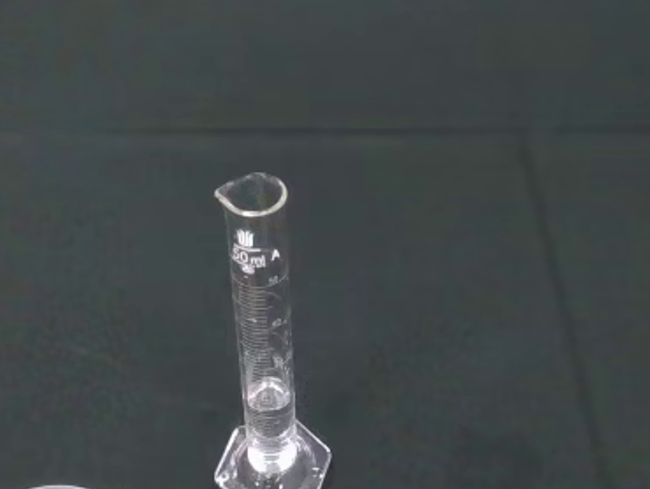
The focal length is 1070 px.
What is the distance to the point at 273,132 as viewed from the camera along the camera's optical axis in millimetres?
794

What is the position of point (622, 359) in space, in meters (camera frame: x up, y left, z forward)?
(-0.068, -0.177, 0.637)

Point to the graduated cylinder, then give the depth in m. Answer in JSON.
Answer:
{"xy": [264, 349], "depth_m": 0.502}

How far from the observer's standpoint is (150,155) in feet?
2.549

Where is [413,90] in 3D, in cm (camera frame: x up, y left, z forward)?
(12.0, -6.9, 83.0)

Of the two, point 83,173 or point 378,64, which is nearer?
point 83,173

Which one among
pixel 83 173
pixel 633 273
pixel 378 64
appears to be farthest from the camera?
pixel 378 64

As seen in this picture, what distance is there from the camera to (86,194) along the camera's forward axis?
2.448 feet

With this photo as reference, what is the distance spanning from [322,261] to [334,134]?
0.432 feet

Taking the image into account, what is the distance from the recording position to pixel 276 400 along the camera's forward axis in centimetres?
53.3

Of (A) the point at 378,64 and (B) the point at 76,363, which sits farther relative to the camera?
(A) the point at 378,64

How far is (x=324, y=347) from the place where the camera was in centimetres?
64.7

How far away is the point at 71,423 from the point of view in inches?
24.05

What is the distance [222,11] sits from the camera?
0.916m

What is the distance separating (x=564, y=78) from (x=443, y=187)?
0.169m

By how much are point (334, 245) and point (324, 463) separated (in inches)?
6.70

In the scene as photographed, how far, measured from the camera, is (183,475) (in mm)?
584

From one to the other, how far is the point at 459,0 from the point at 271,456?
508mm
